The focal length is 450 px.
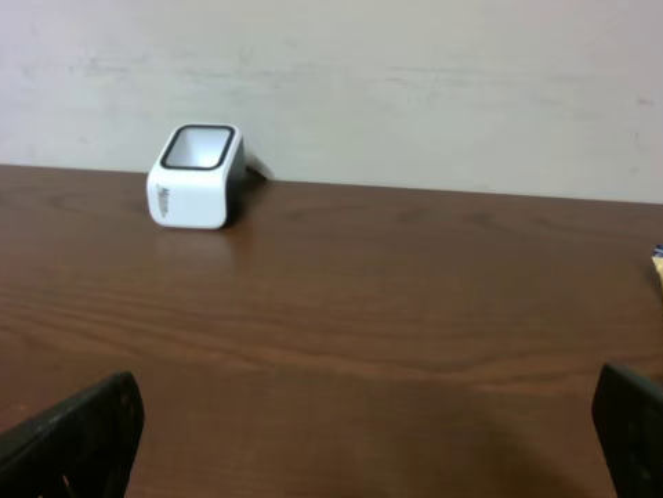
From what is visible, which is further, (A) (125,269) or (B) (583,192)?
(B) (583,192)

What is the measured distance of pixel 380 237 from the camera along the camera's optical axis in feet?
1.608

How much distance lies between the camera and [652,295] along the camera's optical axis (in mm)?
398

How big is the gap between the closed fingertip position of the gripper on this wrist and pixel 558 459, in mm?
234

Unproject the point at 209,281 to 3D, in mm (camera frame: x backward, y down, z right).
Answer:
(-426, 30, -113)

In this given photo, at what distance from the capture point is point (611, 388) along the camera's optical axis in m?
0.085

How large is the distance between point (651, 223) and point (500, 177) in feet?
0.615

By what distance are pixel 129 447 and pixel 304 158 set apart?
1.745ft

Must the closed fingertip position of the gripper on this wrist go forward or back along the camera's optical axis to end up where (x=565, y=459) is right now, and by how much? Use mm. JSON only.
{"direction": "forward", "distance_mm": 168}

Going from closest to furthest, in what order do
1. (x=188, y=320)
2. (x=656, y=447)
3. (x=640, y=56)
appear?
1. (x=656, y=447)
2. (x=188, y=320)
3. (x=640, y=56)

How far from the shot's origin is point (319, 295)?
0.405 m

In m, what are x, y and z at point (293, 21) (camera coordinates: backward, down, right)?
(-0.517, -0.262, -0.043)

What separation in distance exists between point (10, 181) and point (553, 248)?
0.700 meters

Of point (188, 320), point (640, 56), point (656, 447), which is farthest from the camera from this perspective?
point (640, 56)

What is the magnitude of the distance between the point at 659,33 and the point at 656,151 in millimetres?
140

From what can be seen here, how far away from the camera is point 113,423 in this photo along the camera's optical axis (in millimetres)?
87

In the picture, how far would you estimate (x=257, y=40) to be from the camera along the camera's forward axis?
21.07 inches

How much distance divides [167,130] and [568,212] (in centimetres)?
53.2

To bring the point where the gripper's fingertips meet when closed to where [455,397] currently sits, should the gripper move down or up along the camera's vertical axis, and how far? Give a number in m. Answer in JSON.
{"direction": "down", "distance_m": 0.068}

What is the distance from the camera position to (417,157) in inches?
22.55

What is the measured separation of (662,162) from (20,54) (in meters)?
0.836

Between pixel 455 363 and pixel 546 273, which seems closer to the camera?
pixel 455 363

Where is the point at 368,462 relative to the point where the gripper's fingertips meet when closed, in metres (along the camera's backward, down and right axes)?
(-0.171, 0.093, 0.016)

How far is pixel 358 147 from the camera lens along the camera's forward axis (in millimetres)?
579

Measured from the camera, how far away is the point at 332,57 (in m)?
0.528

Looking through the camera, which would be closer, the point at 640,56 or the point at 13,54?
the point at 640,56

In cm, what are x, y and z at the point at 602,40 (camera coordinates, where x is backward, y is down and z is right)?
(-47.9, -23.3, 30.5)
